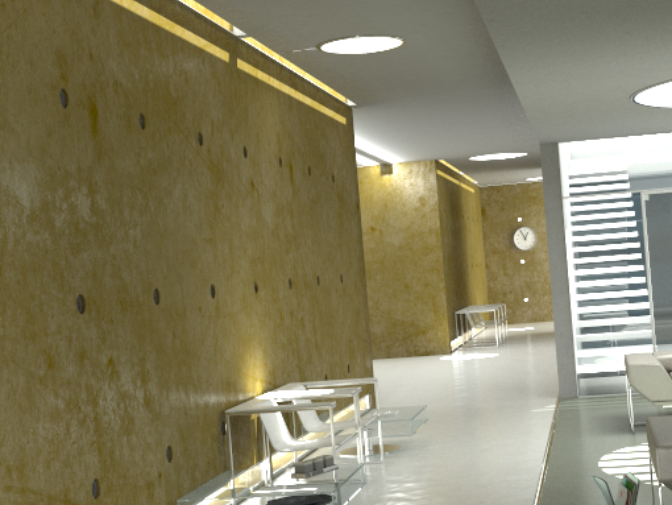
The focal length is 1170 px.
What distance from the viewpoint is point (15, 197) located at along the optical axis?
524 centimetres

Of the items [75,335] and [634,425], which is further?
[634,425]

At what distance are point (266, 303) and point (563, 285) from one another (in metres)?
4.34

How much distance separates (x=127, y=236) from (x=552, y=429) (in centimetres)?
498

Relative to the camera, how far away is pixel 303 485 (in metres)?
6.73

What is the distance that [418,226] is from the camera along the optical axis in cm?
1973

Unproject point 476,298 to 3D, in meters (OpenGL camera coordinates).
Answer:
(2.98, -0.98, -24.68)

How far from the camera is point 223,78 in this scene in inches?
329

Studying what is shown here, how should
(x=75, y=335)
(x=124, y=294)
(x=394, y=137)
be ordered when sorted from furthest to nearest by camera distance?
(x=394, y=137) → (x=124, y=294) → (x=75, y=335)

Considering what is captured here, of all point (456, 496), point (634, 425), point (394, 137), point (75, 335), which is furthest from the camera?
point (394, 137)

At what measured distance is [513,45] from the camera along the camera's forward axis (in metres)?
6.54

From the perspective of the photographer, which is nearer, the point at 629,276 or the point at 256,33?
the point at 256,33

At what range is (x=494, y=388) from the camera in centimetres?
1373

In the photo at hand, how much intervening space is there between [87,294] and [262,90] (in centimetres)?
385

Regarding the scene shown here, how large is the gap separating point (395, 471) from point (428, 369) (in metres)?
8.39

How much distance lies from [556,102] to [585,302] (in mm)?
3645

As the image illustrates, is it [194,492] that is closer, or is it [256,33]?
[194,492]

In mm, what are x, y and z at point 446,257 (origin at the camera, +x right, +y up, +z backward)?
(1903, -91, -20098)

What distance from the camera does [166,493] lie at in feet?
21.9

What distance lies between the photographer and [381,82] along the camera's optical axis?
11.3 m

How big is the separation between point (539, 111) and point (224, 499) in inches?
178

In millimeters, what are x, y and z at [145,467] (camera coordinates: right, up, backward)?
(-1022, -1160, -6398)

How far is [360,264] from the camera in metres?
12.7
